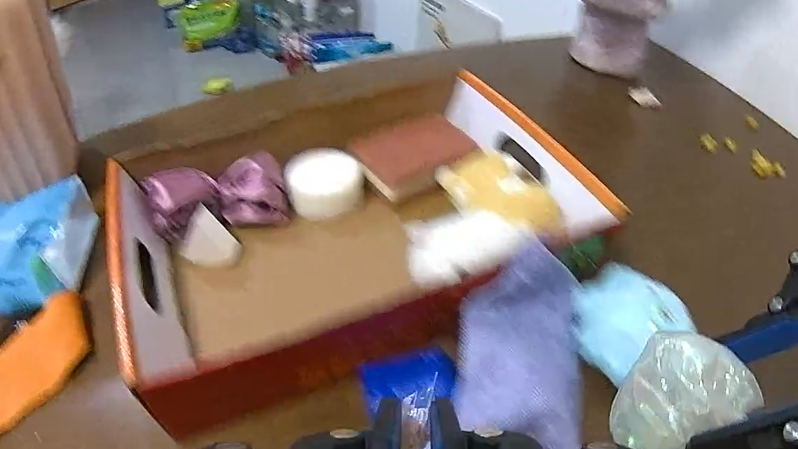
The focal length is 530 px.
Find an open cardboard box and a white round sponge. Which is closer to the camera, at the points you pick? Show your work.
Open cardboard box: at (154, 263), depth: about 33.7 cm
White round sponge: at (326, 183), depth: about 39.4 cm
Depths: 33.7 < 39.4
Closer to the camera: open cardboard box
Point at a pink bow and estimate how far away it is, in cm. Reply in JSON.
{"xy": [224, 186], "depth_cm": 38.4}
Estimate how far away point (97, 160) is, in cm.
46.8
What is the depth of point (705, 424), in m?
0.180
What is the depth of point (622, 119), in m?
0.555
